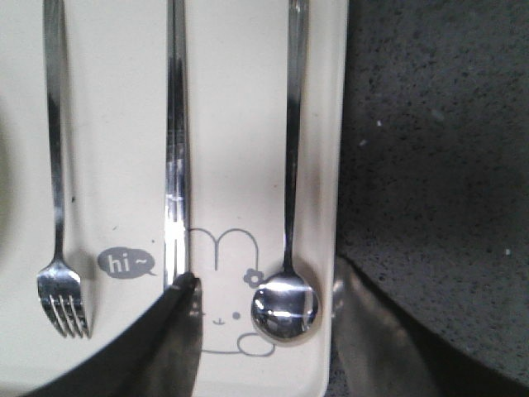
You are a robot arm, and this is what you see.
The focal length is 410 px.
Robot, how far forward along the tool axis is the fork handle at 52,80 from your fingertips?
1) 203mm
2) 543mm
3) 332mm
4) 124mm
4) 124mm
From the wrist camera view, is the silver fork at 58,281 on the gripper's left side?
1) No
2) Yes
2) Yes
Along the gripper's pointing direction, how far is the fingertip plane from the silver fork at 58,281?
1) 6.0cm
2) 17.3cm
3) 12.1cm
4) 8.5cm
4) 8.5cm
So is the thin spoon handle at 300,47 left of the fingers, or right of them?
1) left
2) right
2) right
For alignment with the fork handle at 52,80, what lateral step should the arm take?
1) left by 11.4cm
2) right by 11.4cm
1) left by 11.4cm
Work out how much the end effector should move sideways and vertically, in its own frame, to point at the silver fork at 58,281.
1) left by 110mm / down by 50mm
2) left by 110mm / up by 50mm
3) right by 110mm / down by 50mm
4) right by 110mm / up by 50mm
1) left by 110mm / down by 50mm
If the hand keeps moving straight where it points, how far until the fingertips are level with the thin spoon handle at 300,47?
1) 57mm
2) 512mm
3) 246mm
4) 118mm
4) 118mm
